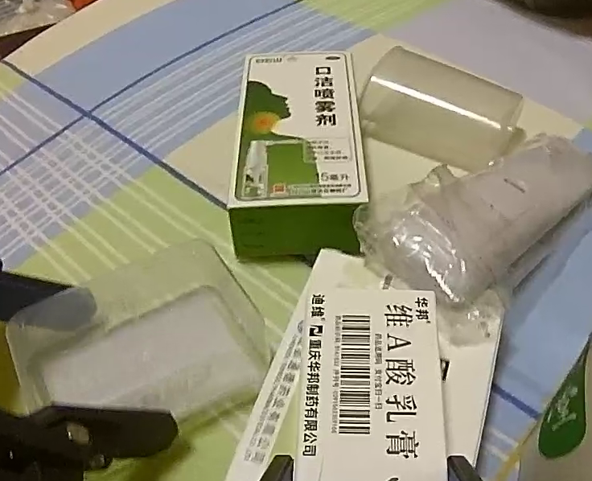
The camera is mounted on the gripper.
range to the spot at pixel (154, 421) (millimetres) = 176
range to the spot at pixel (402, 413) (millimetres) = 135
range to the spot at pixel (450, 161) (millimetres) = 288
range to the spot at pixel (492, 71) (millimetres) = 344
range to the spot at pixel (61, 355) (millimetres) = 194
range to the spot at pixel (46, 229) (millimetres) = 275
